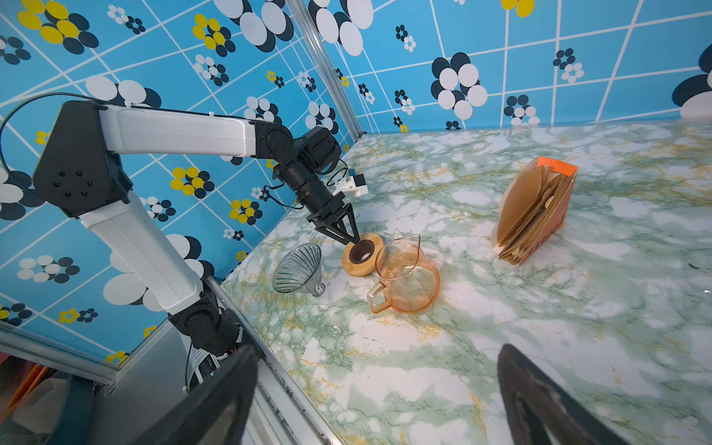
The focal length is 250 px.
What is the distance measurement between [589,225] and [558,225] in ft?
0.15

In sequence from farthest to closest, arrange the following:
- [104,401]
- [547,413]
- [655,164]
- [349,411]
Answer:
[104,401] > [655,164] > [349,411] > [547,413]

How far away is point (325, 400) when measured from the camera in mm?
381

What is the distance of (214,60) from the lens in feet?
2.24

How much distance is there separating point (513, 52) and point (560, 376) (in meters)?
0.61

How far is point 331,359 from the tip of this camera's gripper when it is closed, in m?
0.38

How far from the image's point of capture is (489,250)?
1.433 feet

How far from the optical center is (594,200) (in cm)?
41.9

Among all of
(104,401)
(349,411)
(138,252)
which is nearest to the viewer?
(349,411)

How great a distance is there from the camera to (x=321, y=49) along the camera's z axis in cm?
87.2

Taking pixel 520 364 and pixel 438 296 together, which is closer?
pixel 520 364

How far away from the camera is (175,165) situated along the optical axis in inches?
26.04

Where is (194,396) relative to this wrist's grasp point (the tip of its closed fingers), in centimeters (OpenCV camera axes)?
(-4.6, -0.7, -3.0)

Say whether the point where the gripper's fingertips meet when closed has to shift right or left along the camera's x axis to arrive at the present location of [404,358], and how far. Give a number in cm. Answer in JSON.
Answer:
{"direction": "right", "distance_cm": 4.4}

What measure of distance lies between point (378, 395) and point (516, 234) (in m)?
0.31

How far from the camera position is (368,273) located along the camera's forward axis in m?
0.51

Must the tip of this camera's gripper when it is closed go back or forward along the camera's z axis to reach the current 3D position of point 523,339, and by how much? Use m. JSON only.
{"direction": "forward", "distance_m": 0.236}

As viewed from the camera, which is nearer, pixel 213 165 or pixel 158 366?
pixel 158 366

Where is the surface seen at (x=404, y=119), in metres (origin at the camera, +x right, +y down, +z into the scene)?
(0.102, -0.319, 0.882)

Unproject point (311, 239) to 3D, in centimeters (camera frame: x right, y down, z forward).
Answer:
(-17.4, 6.0, 67.4)

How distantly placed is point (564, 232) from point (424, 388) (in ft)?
1.04

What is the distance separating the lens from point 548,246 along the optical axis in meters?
0.40

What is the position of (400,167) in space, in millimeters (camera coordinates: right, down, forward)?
(72, -133, 732)

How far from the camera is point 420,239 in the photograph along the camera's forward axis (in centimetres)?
51.8

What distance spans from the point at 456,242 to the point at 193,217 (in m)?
0.72

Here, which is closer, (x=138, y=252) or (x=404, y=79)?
(x=138, y=252)

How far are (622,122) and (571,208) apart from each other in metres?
0.28
